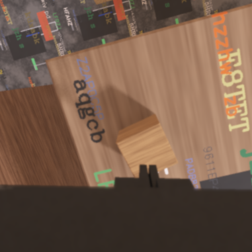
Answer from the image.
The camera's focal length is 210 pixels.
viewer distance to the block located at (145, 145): 5.2 in
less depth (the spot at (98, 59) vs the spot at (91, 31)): the spot at (98, 59)
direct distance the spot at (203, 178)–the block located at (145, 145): 2.6 in
